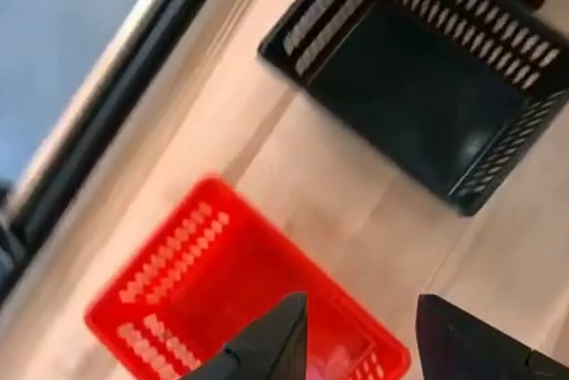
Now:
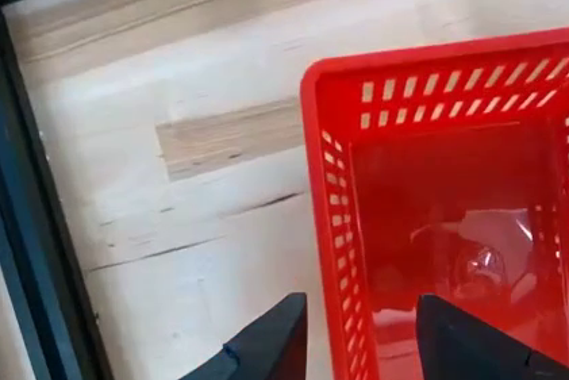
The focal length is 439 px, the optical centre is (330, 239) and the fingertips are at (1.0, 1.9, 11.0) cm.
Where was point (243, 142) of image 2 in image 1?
[105, 364]
